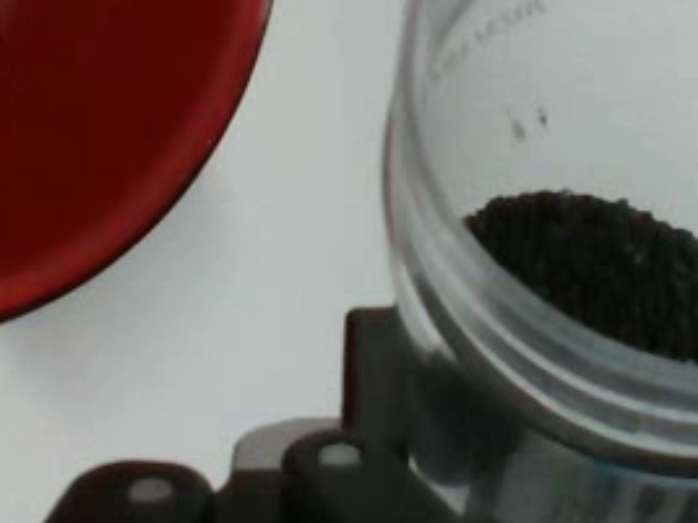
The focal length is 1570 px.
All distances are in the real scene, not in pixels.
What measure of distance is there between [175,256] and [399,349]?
8.08 inches

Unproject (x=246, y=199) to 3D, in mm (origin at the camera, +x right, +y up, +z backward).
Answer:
(-25, 15, -387)

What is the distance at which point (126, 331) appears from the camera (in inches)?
14.54

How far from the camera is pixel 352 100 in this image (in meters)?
0.406

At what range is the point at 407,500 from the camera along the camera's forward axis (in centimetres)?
13.7

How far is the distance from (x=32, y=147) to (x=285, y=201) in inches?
3.94

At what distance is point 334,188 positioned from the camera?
40.6 centimetres

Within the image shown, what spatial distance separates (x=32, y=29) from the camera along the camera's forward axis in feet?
1.062

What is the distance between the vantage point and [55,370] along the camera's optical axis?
358 millimetres

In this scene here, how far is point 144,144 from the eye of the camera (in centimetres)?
30.1

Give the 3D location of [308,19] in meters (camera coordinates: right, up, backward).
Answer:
(-0.010, 0.061, -0.393)

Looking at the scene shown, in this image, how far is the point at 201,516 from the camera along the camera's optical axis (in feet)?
0.458

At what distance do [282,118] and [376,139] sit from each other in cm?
3.2

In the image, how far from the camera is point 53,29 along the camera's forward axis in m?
0.322

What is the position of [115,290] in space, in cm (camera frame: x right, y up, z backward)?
(-5.4, -0.7, -36.6)
